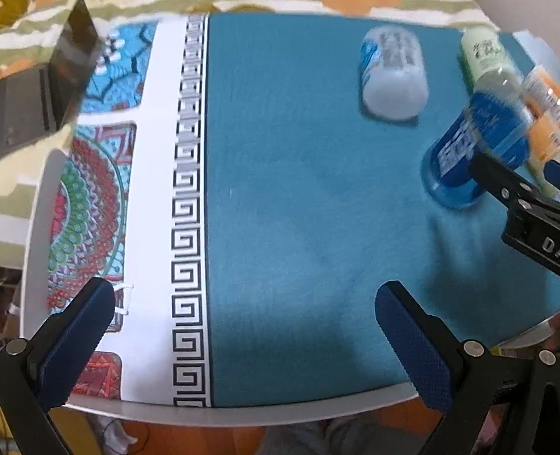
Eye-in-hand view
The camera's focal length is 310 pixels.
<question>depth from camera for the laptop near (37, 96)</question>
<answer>47.4 cm</answer>
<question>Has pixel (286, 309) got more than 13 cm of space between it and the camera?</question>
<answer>Yep</answer>
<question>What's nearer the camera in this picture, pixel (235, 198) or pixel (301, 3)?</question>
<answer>Pixel (235, 198)</answer>
